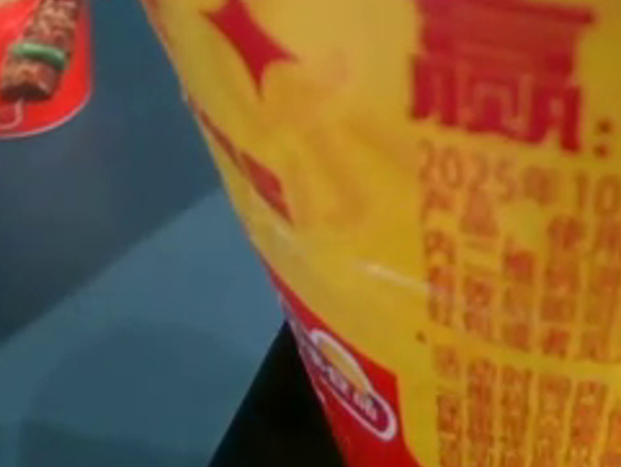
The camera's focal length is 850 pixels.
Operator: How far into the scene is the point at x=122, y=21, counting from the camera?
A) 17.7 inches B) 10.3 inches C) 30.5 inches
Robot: A
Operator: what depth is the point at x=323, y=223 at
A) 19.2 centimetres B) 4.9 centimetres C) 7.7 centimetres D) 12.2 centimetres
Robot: B
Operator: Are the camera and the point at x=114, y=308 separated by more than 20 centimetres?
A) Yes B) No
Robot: A
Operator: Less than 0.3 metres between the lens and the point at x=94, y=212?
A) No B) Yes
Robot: A
